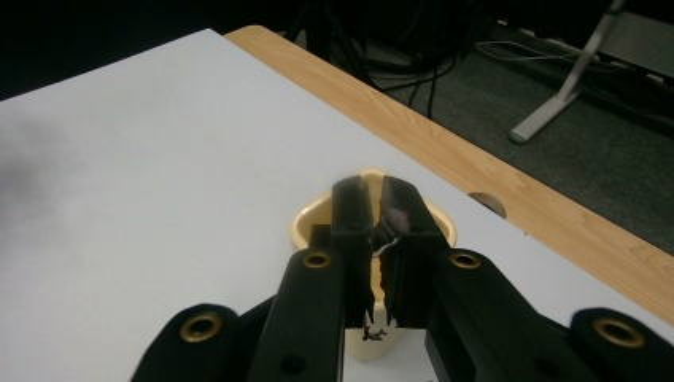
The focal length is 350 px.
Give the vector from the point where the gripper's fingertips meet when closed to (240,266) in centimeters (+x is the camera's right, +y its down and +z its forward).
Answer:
(-9.6, 6.2, 20.1)

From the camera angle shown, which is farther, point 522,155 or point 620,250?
point 522,155

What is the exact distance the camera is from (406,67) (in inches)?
64.01

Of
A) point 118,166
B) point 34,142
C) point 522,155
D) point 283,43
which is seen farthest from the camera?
point 522,155

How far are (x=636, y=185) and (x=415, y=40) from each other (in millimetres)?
1029

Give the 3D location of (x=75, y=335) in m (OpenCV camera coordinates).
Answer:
(-0.209, 0.116, 0.274)

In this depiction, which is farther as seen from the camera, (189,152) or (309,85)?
(309,85)

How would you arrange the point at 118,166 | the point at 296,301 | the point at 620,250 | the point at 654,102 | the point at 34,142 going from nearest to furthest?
the point at 296,301
the point at 620,250
the point at 118,166
the point at 34,142
the point at 654,102

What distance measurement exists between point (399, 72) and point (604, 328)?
5.590ft

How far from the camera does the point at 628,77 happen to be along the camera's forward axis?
1576 mm

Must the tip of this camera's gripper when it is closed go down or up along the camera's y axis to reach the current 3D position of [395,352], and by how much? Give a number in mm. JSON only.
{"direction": "down", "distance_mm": 119}

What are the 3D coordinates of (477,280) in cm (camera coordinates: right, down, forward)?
(2.7, 1.7, 6.5)

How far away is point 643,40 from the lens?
1.20 metres

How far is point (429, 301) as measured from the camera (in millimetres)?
79

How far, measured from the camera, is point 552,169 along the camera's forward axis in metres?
1.26

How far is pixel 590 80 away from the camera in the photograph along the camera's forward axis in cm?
156.3

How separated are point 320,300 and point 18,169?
0.49 m

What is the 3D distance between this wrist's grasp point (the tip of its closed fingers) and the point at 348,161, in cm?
28.9

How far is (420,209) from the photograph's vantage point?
8.9 centimetres

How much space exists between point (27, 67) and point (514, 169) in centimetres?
90.9

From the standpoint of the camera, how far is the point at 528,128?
134.3cm

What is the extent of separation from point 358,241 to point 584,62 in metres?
1.67

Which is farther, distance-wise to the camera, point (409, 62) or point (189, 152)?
point (409, 62)

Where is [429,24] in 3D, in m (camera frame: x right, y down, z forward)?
(0.397, -0.703, 1.459)

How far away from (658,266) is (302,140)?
1.280ft

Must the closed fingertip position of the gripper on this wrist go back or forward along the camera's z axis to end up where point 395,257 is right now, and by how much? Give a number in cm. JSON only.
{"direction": "back", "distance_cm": 3.3}

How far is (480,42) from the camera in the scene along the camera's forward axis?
1813 mm
